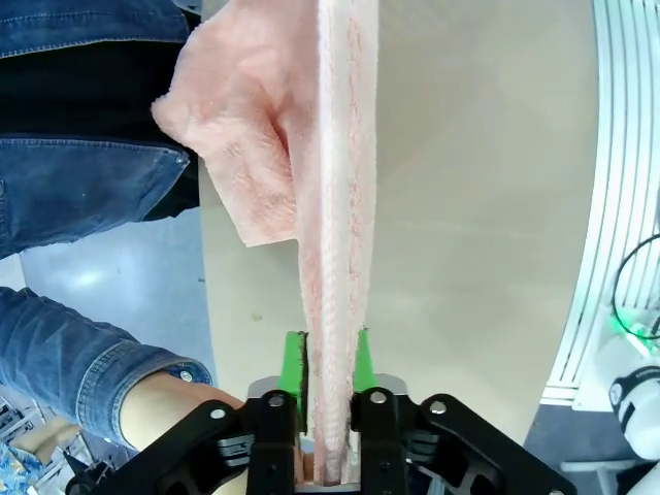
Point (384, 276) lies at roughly 540mm from the camera.
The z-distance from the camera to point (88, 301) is 2157mm.
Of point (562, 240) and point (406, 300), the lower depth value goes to point (562, 240).
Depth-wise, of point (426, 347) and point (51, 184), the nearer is point (51, 184).
